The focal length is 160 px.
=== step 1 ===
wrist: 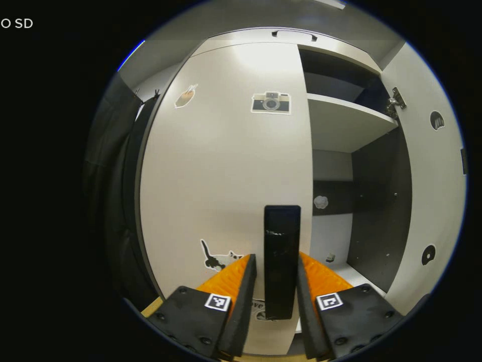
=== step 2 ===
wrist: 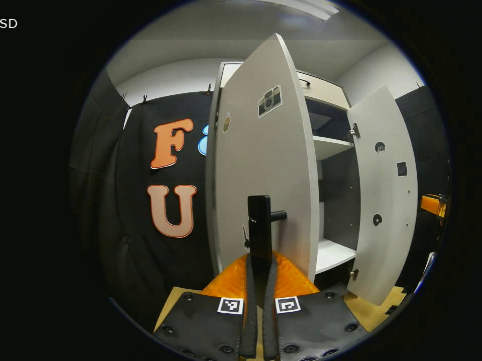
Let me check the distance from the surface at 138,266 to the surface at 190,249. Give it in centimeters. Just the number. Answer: 44.5
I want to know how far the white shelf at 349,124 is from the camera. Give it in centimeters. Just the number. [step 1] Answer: 28.5
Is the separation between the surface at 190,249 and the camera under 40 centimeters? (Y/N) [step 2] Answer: N
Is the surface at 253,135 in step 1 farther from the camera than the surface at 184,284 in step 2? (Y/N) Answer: N
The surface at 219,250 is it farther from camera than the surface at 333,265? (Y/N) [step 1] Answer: N
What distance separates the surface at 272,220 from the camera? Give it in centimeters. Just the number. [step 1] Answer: 12.4
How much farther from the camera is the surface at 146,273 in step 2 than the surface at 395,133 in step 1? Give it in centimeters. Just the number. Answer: 48.1
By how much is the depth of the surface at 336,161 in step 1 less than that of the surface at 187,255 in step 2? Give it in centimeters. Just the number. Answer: 21.6
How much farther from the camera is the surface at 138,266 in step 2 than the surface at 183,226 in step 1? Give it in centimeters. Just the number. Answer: 52.1
